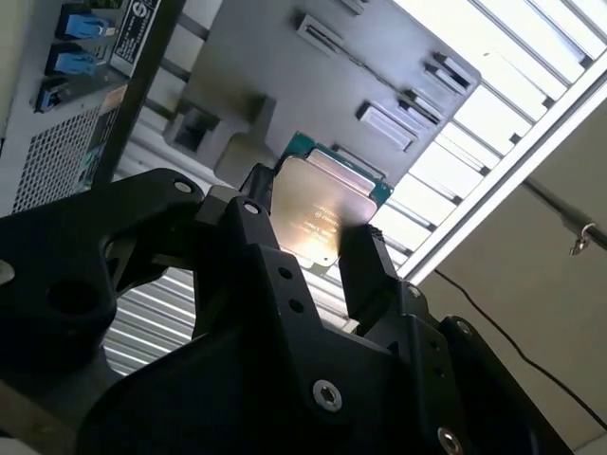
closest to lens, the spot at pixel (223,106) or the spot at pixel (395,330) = spot at pixel (395,330)
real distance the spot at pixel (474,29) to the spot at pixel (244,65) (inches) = 8
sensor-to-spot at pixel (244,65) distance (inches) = 13
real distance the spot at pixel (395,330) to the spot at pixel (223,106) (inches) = 11
